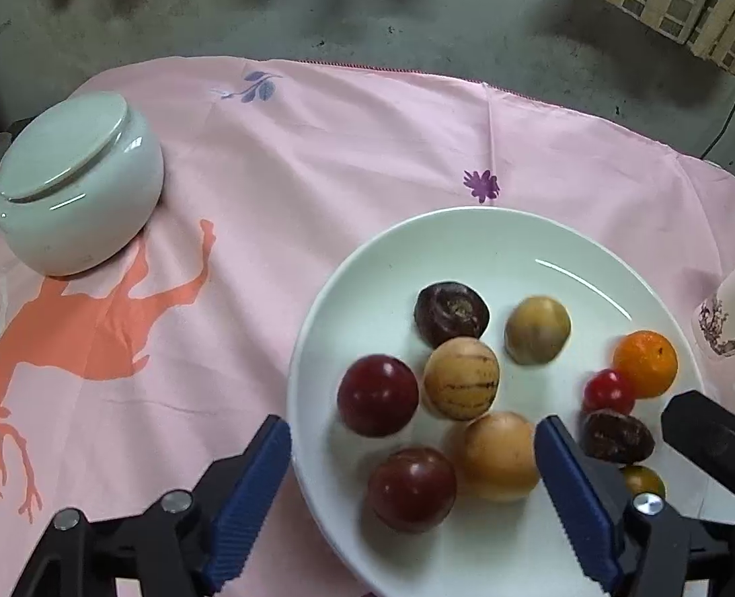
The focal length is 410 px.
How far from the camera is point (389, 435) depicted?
0.620ft

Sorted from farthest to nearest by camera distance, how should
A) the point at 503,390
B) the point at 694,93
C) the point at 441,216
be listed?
the point at 694,93 > the point at 441,216 > the point at 503,390

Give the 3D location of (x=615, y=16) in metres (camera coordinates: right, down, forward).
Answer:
(0.492, -0.599, 0.593)

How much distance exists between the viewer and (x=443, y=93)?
0.368 metres

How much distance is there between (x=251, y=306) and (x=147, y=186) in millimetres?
118

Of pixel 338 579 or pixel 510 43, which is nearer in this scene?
pixel 338 579

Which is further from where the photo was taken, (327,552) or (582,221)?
(582,221)

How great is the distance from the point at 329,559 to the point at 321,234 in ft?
0.634

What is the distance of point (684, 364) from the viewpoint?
214 mm

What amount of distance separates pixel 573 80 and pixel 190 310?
2.998ft

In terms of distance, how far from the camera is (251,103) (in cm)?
33.0

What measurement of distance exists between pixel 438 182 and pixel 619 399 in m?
0.199

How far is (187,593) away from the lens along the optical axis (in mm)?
50

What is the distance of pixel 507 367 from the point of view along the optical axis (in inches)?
9.09

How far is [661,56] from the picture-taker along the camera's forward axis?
63.0 cm

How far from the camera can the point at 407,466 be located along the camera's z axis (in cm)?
16.3

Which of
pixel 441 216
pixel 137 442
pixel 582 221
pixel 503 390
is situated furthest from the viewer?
pixel 582 221

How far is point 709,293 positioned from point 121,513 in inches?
18.45

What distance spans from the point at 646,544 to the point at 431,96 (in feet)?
1.291

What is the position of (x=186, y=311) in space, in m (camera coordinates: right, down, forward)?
(-0.110, 0.007, 0.233)

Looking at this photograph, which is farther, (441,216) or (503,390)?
(441,216)

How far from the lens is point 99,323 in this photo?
0.734 feet

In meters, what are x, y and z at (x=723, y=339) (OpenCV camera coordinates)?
(0.271, 0.029, 0.229)
